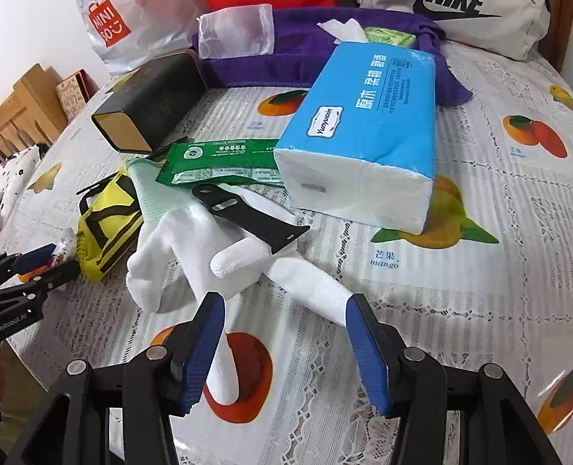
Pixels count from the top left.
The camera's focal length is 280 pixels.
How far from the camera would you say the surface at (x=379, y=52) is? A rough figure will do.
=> 180 mm
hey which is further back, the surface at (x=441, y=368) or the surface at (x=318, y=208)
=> the surface at (x=318, y=208)
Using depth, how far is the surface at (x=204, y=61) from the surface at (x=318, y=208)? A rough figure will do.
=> 241 mm
